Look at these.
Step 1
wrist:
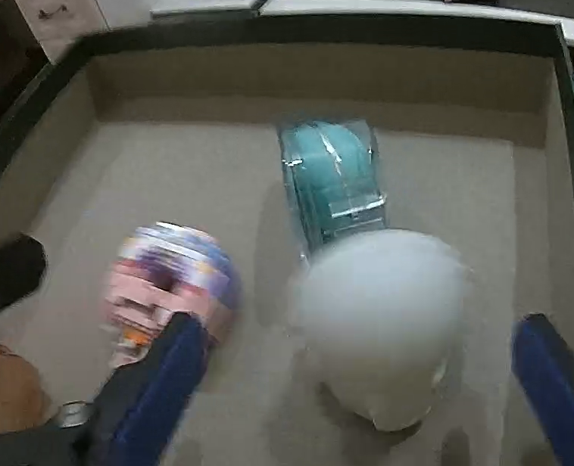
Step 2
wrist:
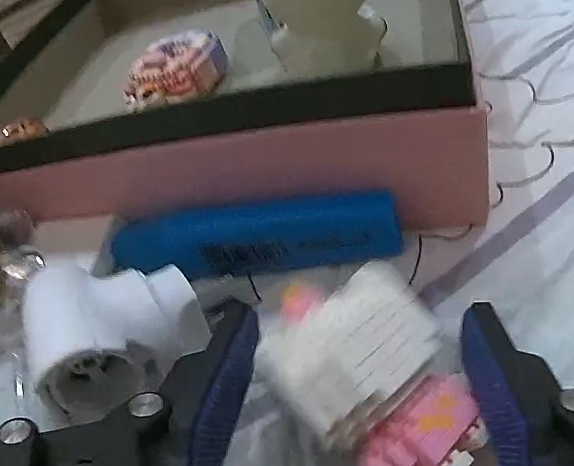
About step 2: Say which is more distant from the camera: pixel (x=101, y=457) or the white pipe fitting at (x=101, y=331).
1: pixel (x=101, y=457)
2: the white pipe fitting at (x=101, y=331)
2
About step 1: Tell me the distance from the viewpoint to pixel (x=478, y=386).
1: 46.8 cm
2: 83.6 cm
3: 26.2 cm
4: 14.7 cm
4
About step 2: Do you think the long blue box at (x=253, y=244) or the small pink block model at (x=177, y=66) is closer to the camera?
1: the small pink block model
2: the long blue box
2
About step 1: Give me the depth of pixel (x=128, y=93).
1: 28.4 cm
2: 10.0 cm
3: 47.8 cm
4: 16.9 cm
1
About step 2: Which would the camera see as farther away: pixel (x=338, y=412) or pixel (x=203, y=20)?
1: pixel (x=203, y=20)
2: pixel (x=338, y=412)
1
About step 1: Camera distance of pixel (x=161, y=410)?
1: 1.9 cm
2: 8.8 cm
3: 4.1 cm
2
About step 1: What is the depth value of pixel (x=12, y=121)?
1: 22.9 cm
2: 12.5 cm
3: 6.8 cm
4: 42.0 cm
1
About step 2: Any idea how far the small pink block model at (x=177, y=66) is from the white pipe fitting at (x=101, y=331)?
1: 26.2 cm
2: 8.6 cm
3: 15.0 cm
3
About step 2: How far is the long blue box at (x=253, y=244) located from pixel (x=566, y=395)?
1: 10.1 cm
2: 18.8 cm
1
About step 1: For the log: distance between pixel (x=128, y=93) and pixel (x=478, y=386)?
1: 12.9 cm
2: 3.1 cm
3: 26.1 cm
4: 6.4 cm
3
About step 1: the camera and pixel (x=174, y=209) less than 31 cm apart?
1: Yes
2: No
1
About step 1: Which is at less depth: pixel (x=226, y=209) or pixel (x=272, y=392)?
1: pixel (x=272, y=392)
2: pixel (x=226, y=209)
1
